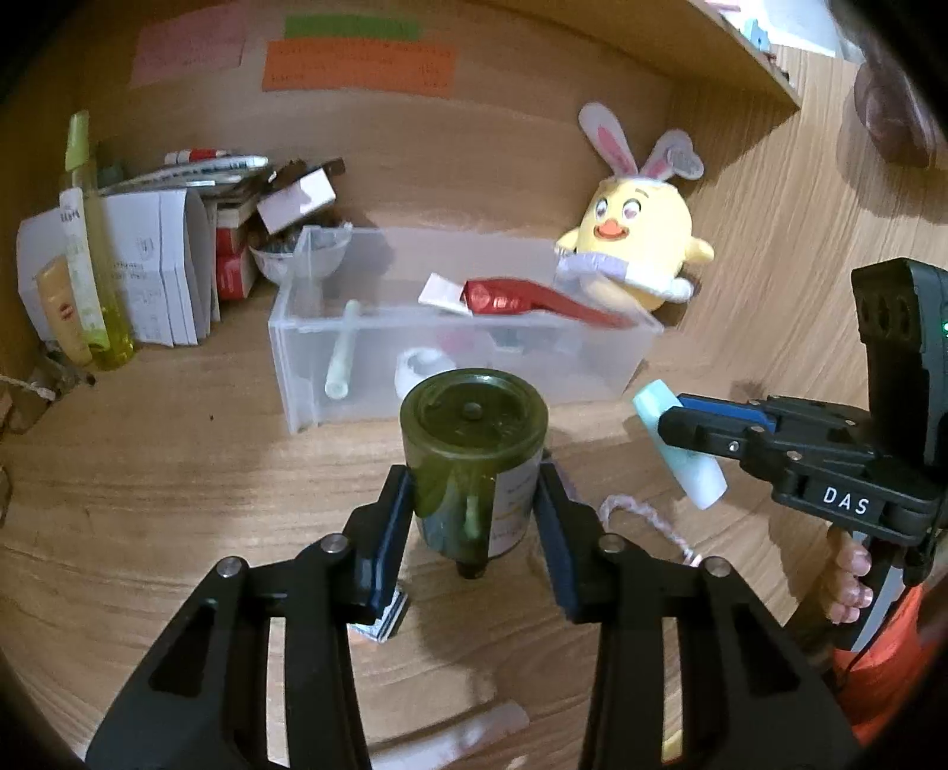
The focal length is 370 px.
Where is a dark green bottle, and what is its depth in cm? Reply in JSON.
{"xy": [474, 427], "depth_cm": 9.4}
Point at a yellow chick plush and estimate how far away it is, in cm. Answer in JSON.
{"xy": [640, 237], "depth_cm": 35.1}
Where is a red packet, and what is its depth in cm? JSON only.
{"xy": [534, 300], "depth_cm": 25.8}
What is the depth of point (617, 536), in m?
0.08
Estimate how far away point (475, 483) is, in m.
0.09
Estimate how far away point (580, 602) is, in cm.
6.3
